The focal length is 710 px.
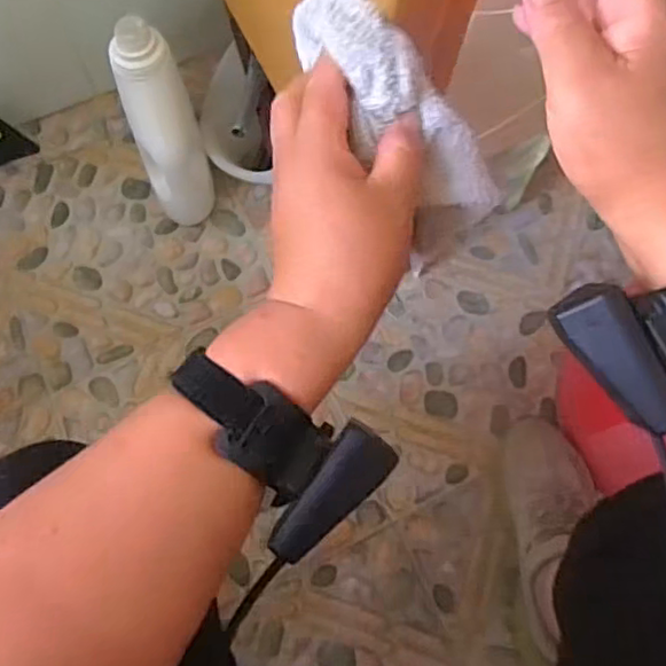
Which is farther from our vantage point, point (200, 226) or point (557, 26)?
point (200, 226)

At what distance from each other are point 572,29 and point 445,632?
2.242 feet

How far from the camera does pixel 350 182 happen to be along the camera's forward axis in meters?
0.327

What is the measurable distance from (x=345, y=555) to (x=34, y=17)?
715mm

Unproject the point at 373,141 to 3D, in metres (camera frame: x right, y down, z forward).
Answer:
(0.020, -0.098, 0.352)

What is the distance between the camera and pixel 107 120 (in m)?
0.929

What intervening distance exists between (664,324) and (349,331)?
0.139 m

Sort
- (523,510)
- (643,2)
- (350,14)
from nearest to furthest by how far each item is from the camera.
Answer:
(643,2) → (350,14) → (523,510)

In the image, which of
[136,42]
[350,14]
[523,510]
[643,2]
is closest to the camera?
[643,2]

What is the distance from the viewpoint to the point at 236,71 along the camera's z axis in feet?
2.751

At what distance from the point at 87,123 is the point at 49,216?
141 millimetres

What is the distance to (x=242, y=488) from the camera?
315 millimetres

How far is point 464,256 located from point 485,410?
19.6cm

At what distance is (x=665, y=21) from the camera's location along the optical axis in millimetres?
287

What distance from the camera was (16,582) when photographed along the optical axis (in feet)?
0.895

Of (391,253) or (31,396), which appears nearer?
(391,253)

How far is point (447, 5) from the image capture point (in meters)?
0.342

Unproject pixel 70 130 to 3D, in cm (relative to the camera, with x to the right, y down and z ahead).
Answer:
(-36.1, -27.9, 92.7)

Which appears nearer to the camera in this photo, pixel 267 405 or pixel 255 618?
pixel 267 405

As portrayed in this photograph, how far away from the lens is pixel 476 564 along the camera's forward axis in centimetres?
82.8

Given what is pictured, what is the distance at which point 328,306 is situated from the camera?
329 mm

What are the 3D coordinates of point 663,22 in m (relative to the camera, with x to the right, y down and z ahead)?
(0.138, -0.130, 0.286)

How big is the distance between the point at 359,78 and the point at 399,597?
632 mm
